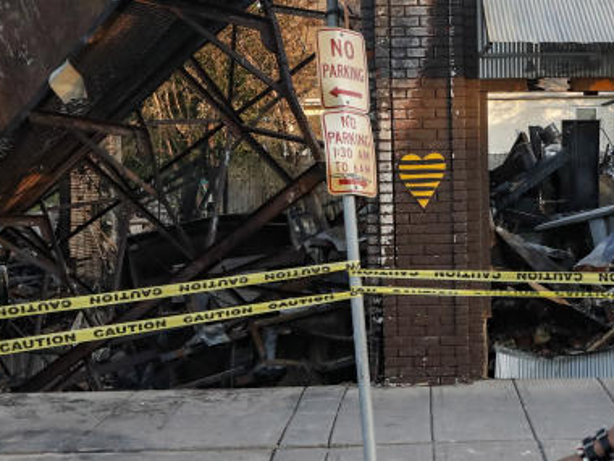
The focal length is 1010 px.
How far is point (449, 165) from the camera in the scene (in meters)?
8.48

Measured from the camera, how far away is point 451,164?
27.8ft

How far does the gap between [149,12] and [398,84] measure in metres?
2.41

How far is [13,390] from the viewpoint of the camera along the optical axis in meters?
11.2

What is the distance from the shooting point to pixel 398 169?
8.51 m

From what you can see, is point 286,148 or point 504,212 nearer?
point 504,212

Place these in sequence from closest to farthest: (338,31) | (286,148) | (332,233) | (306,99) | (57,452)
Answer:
(338,31) < (57,452) < (332,233) < (286,148) < (306,99)

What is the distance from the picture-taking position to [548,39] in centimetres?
756

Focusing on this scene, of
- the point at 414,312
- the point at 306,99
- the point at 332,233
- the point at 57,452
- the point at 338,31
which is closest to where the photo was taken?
the point at 338,31

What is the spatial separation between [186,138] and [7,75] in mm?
16036

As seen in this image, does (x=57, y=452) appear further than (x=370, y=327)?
No

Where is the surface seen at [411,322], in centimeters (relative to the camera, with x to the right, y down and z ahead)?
(88, 77, 846)

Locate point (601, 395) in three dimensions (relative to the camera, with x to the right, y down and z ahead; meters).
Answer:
(2.31, 1.29, 7.73)

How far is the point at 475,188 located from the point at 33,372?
18.5 ft

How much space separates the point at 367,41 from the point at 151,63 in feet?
9.12

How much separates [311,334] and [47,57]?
11.5ft

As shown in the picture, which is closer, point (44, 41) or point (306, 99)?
point (44, 41)

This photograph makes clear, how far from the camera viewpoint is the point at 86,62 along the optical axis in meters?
9.43

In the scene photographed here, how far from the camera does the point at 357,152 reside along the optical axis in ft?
18.2

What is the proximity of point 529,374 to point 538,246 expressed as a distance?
185 cm

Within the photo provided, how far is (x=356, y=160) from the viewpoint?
217 inches

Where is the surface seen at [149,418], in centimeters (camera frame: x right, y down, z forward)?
(-116, 141, 779)

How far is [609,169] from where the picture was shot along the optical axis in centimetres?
1290
